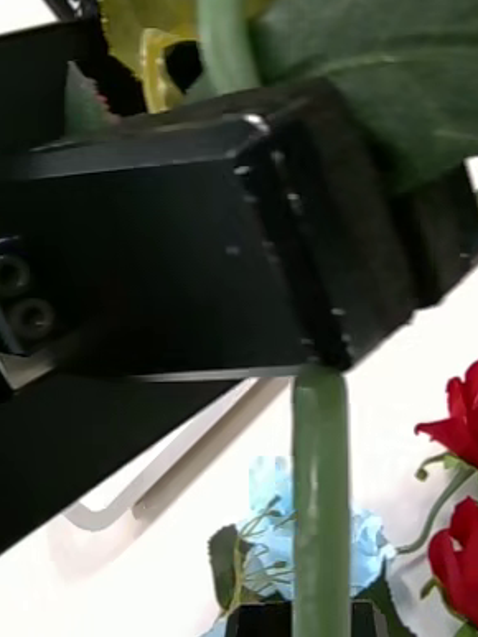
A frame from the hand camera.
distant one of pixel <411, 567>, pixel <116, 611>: pixel <116, 611>
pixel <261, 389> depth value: 63 centimeters
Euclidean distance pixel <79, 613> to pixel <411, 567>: 32 centimeters
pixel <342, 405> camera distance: 7 centimeters
